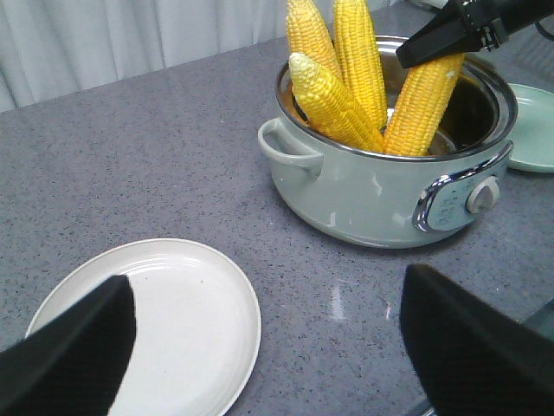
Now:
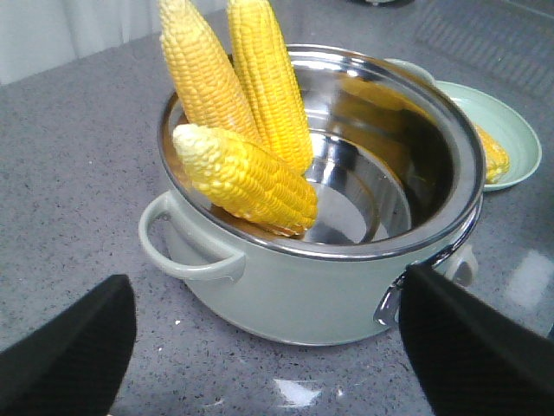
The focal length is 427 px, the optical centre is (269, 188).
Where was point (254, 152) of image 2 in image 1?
[336, 81]
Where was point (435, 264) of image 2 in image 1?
[460, 177]
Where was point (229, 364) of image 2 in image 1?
[304, 252]
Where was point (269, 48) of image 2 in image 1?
[361, 33]
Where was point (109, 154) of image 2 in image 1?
[235, 117]
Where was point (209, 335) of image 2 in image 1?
[292, 234]
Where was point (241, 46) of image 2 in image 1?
[340, 30]
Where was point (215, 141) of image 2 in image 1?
[312, 65]
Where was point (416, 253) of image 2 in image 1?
[444, 163]
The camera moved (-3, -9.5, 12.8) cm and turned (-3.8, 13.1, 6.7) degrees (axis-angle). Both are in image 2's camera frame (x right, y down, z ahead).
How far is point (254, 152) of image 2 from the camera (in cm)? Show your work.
Match in image 1: (336, 81)
Lens distortion: small
With the camera's turn undone = (336, 81) rotated by (3.8, -13.1, -6.7) degrees = (224, 50)
Parallax in y = 50 - 152 = -102 px
Pixels from centre = 50 - 188 = -138 px
Depth = (focal length * move down - pixels from centre * move ahead) / parallax = (427 * (-9.5) - (-138) * 12.8) / (-102) = (-4056.5 - (-1766.4)) / (-102) = -2290.1 / (-102) = 22.5 cm
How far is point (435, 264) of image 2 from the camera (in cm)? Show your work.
Match in image 1: (460, 177)
Lens distortion: small
With the camera's turn undone = (460, 177) rotated by (3.8, -13.1, -6.7) degrees = (349, 135)
Parallax in y = 135 - 264 = -129 px
Pixels from centre = 135 - 188 = -53 px
Depth = (focal length * move down - pixels from centre * move ahead) / parallax = (427 * (-9.5) - (-53) * 12.8) / (-129) = (-4056.5 - (-678.4)) / (-129) = -3378.1 / (-129) = 26.2 cm
